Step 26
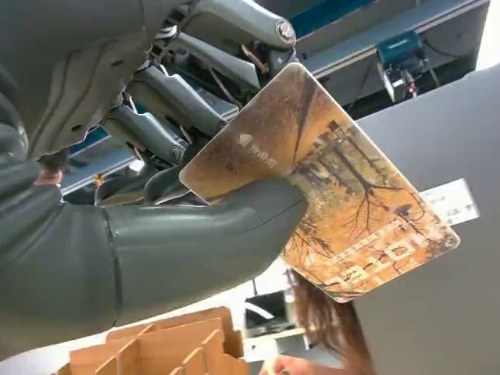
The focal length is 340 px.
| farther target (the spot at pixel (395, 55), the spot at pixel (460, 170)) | the spot at pixel (395, 55) |
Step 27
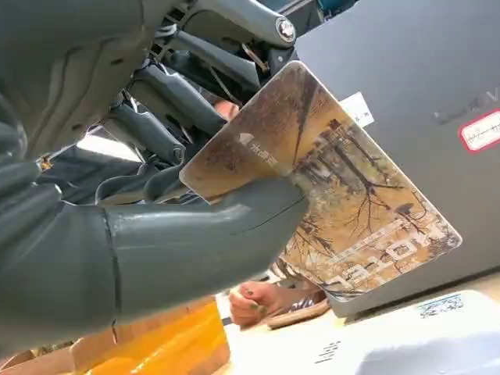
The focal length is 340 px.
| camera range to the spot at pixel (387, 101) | 0.28 metres |
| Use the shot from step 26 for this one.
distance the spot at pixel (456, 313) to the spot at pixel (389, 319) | 0.05 metres |
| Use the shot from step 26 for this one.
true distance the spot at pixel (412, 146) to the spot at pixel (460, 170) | 0.04 metres |
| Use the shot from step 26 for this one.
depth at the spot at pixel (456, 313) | 0.22 metres |
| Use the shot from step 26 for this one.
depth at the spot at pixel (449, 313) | 0.22 metres |
